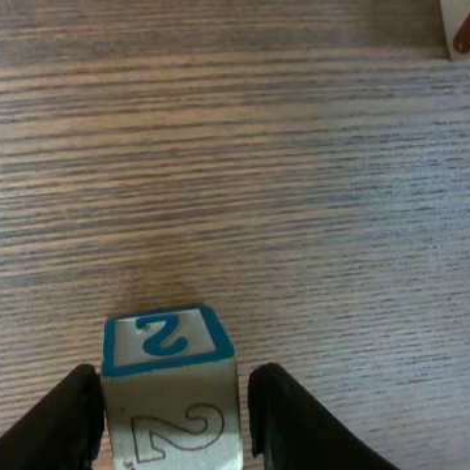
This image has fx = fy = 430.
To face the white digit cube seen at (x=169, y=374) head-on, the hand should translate 0.002 meters left and 0.008 meters up.
